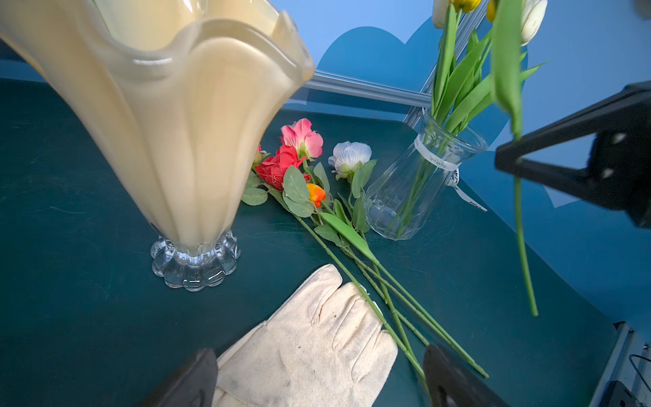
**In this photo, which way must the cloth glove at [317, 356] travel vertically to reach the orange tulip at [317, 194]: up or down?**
Up.

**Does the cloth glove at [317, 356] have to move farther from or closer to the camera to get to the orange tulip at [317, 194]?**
Farther.

